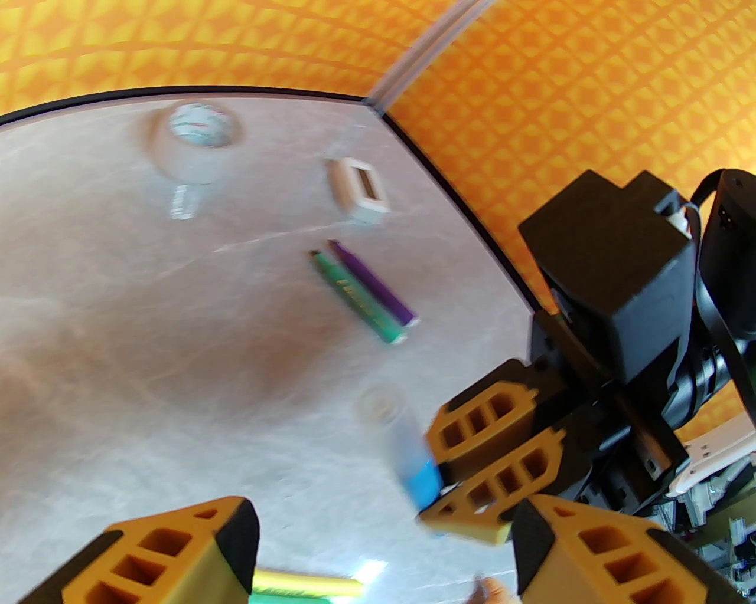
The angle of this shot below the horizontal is 39°.
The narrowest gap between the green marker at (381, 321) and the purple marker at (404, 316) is 1.3 centimeters.
